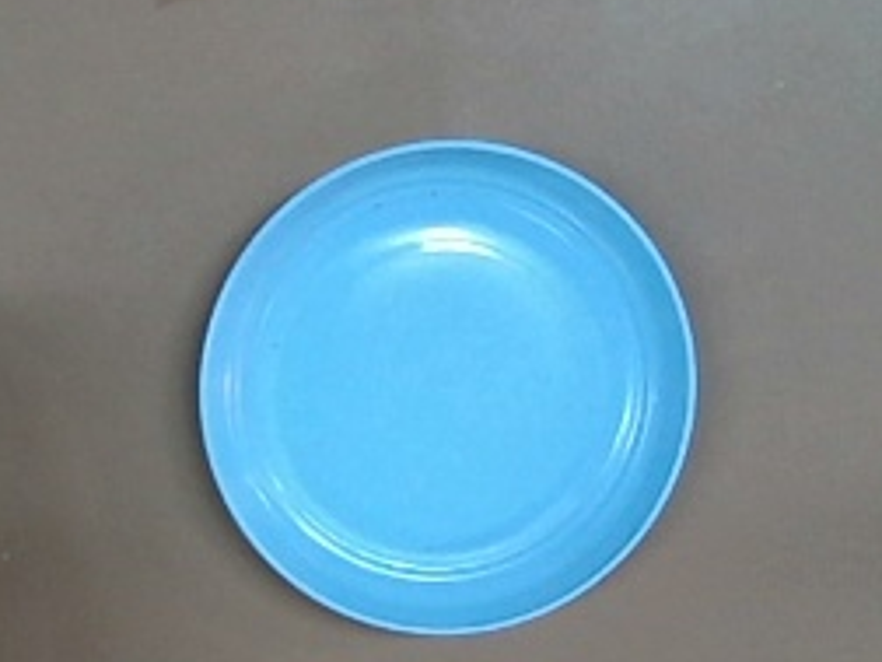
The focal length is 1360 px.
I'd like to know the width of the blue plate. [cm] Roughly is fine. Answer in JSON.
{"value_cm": 20}
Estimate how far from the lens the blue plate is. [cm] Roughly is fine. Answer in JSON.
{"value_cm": 55}
